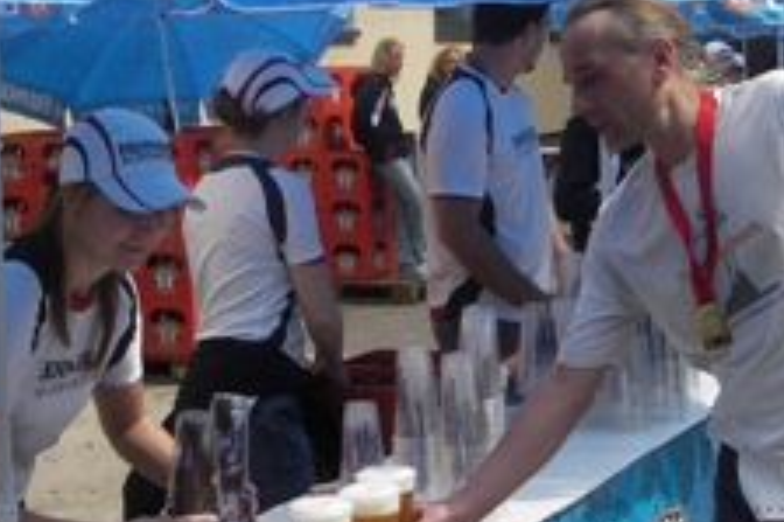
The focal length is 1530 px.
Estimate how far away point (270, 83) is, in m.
3.428
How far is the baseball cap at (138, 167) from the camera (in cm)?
262.0
